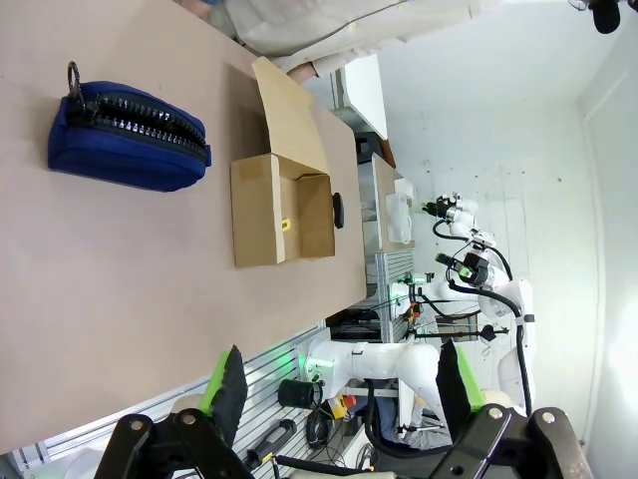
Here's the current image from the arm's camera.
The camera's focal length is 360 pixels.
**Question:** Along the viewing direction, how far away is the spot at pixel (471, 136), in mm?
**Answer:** 3210 mm

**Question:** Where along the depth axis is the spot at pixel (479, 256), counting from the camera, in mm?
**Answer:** 992 mm

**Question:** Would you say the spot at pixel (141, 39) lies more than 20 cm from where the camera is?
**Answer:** yes

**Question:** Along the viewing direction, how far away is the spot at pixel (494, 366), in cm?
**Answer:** 324.9 cm

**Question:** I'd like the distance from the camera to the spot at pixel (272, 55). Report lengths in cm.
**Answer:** 76.1 cm

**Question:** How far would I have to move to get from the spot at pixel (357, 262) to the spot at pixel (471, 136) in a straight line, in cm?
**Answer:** 270.7 cm

